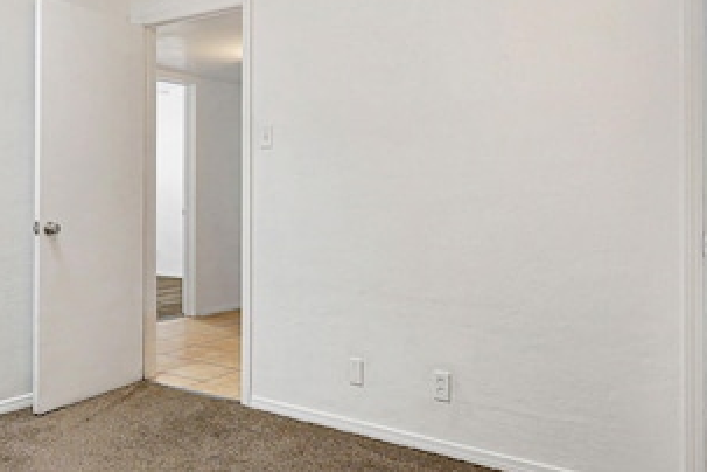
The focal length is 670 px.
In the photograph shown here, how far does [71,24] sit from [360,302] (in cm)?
195

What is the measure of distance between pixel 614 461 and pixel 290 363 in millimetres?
1385

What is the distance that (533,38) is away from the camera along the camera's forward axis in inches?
104

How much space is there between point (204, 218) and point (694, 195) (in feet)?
13.8

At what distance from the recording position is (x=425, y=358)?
9.63ft

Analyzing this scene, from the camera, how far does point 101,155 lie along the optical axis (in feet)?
10.9

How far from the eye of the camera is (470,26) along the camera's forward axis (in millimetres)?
2754

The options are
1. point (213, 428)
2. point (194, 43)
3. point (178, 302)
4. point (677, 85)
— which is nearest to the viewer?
point (677, 85)

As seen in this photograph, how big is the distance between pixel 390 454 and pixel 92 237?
1772mm

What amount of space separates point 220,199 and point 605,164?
4080 mm

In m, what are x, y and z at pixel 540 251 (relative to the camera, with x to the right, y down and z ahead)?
(0.67, 0.05, 2.70)

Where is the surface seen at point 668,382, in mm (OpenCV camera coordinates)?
(1028, 479, 2529)

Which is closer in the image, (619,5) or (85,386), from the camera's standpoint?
(619,5)

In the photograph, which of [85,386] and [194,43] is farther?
[194,43]

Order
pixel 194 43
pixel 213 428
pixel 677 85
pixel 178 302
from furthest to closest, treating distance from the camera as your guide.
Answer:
pixel 178 302, pixel 194 43, pixel 213 428, pixel 677 85

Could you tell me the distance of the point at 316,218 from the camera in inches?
124

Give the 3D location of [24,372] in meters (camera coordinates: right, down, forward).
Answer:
(-1.65, 0.69, 3.18)

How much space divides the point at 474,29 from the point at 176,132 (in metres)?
5.36

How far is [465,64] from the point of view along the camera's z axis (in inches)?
109

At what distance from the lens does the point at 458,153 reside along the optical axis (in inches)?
111

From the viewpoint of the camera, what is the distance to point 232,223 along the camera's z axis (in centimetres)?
617

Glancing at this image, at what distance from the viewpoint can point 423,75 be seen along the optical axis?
2866 mm

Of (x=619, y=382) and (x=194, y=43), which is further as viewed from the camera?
(x=194, y=43)
